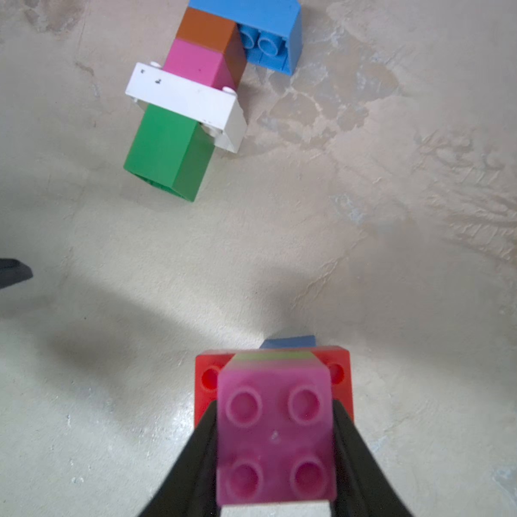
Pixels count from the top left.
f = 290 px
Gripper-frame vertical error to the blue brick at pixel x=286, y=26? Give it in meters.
up by 0.123 m
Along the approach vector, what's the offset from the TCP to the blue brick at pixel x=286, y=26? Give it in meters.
around 0.138 m
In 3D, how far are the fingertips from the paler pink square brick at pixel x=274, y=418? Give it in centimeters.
around 1.8 cm
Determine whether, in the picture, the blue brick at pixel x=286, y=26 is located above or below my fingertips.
above
